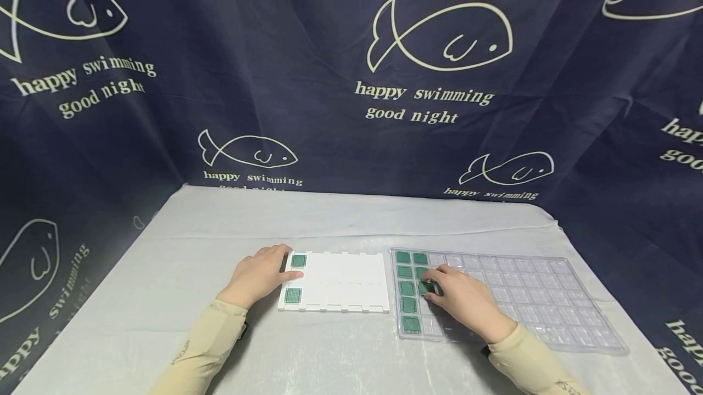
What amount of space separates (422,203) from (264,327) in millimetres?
491

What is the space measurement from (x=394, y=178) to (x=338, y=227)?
195 mm

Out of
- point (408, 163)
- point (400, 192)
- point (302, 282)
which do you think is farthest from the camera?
point (400, 192)

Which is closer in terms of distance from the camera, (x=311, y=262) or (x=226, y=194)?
(x=311, y=262)

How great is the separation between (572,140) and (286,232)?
68.7 cm

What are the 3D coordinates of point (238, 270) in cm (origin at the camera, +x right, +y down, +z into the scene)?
(-17.9, 13.6, 43.1)

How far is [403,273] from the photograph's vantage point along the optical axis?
532 millimetres

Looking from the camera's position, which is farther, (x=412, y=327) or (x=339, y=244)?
(x=339, y=244)

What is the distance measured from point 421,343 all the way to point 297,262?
0.275 m

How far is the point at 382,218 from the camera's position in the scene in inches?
25.40

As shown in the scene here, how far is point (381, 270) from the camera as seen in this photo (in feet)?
1.729

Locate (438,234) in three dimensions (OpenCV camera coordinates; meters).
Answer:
(0.224, 0.100, 0.621)

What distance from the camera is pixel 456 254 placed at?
574mm

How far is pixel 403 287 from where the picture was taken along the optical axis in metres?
0.507

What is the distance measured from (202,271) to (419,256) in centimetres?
44.9

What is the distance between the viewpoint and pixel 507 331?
0.350 metres

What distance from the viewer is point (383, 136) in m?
0.554

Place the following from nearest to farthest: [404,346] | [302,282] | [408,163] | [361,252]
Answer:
[404,346]
[302,282]
[361,252]
[408,163]

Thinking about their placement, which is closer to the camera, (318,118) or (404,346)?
(404,346)

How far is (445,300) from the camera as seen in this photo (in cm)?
42.3

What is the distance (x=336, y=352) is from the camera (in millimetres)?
418

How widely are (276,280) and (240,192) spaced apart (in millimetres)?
352

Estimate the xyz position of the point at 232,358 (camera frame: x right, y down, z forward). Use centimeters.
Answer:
(-17.6, 28.0, 40.3)
